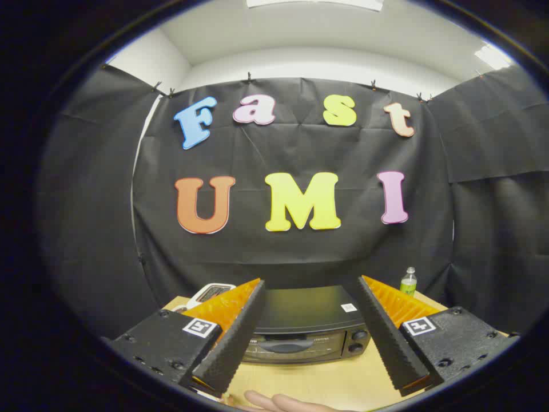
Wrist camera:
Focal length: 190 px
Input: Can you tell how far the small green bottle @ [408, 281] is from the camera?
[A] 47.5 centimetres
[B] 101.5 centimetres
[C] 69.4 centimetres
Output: A
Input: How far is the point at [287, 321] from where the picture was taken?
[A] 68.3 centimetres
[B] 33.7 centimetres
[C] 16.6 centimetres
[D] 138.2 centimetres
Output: B
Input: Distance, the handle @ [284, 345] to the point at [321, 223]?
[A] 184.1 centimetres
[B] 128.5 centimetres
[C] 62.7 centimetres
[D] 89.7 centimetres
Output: C
